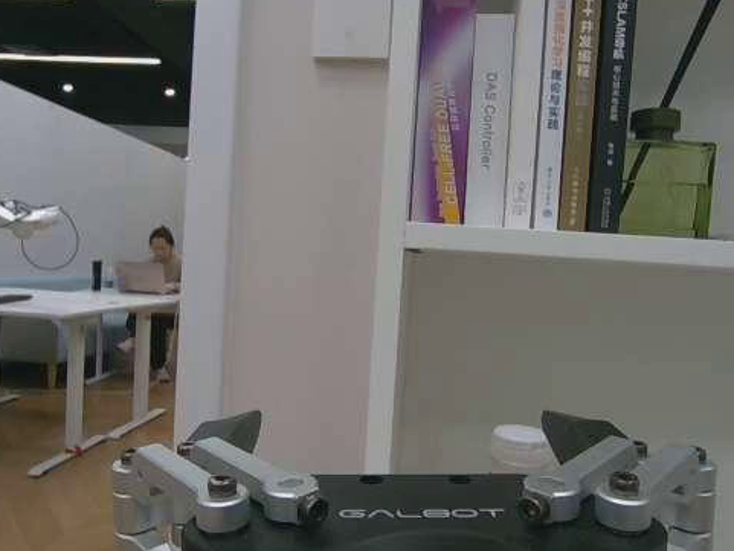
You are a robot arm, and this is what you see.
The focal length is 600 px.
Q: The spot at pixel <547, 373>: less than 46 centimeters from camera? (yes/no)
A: no
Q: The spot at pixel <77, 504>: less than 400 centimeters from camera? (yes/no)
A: yes
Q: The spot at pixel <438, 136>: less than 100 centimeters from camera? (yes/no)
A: yes
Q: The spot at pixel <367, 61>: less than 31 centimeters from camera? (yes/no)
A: no
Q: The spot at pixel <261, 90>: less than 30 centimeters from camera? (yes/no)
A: no
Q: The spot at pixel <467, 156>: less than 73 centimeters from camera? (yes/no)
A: yes
